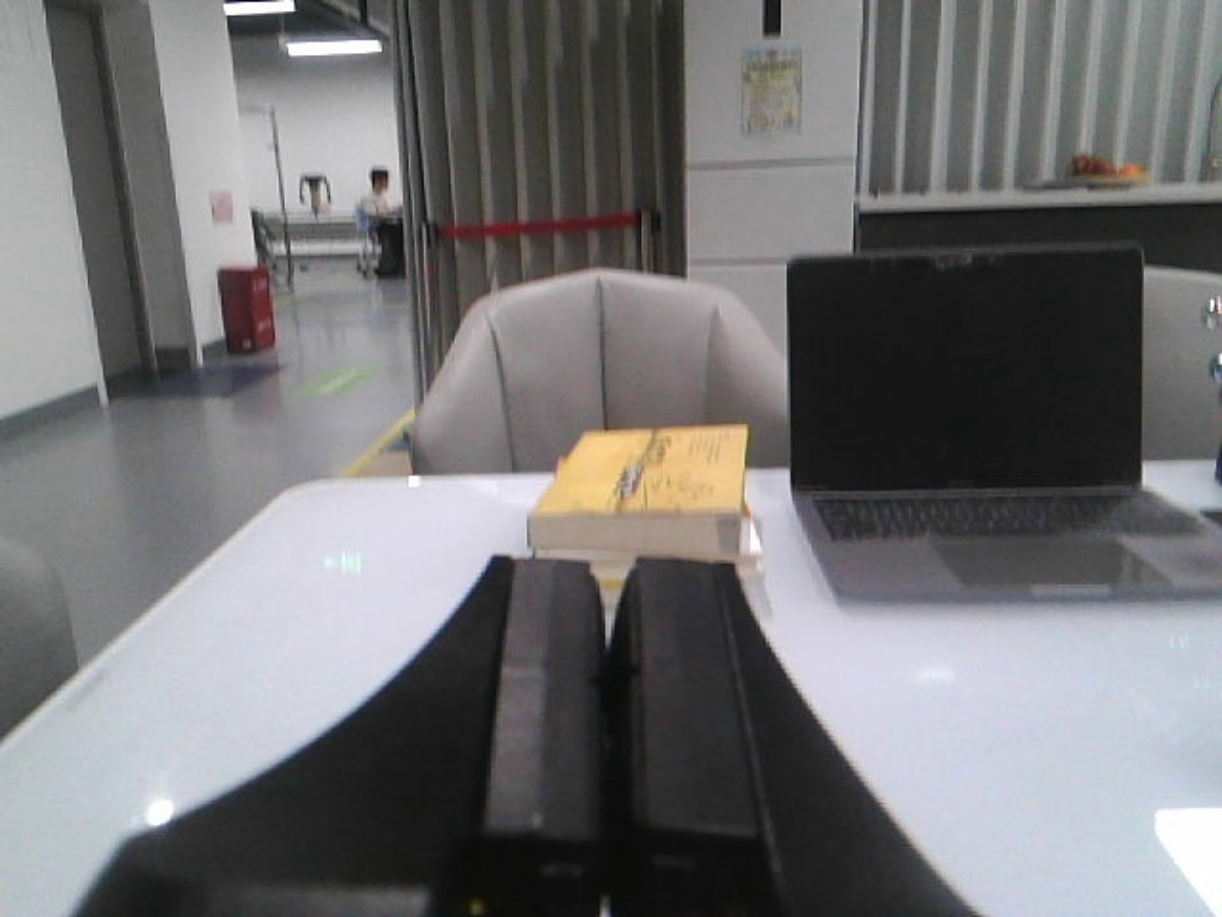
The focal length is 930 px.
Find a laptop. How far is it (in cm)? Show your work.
Location: (965, 381)
Opposite edges: (792, 429), (1141, 420)
Size in pixels = √((1141 − 792)² + (429 − 420)²) = 349 px
Physical size ≈ 29.7 cm
Distance from the camera = focal length × physical size / size in pixels = 930 × 29.7 / 349 = 79.1 cm
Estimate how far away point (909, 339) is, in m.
0.815
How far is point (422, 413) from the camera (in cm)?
110.7
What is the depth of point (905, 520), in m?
0.748
